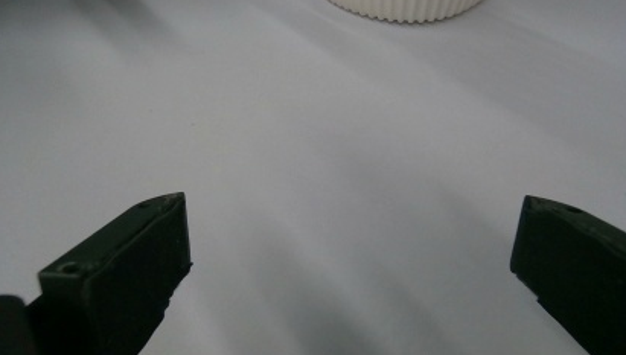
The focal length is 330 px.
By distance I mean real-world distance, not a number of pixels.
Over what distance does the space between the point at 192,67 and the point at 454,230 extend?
0.20 m

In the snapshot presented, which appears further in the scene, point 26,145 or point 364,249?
point 26,145

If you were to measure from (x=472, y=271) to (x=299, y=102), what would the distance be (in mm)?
132

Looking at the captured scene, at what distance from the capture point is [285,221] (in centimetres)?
15.9

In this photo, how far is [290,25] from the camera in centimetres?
25.2

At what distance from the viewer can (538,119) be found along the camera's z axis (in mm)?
177

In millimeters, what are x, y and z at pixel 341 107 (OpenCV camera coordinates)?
(17, -42, 197)

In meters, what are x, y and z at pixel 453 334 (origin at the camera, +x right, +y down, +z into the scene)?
(0.053, 0.059, 0.124)

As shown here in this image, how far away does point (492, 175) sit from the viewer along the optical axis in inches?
6.31

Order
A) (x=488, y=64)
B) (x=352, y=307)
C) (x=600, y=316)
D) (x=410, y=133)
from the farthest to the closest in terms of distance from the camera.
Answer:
(x=488, y=64) → (x=410, y=133) → (x=352, y=307) → (x=600, y=316)

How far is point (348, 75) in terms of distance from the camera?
0.699 ft

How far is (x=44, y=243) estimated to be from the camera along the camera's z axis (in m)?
0.17

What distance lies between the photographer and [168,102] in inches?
8.49

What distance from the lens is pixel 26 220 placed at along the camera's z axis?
0.574 feet

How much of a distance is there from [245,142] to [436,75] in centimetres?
12.4

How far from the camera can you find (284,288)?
0.462 ft

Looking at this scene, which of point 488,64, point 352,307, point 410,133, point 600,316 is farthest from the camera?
point 488,64

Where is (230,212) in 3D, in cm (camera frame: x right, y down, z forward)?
(-4.1, 1.7, 16.5)

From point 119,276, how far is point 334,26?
0.23m

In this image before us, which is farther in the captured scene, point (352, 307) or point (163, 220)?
point (352, 307)

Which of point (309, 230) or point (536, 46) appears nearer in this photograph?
point (309, 230)

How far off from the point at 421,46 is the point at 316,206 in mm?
138

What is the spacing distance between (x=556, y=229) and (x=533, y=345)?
7.5 cm
